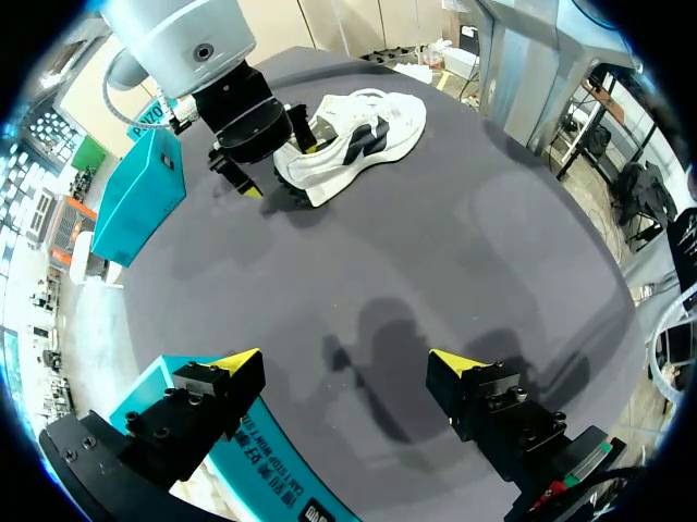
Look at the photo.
depth at the spot at pixel (288, 194): 37.0 cm
the spot at pixel (444, 228) distance to camera: 29.9 cm
distance camera to the spot at pixel (408, 429): 23.0 cm
the spot at pixel (302, 261) depth: 32.6 cm
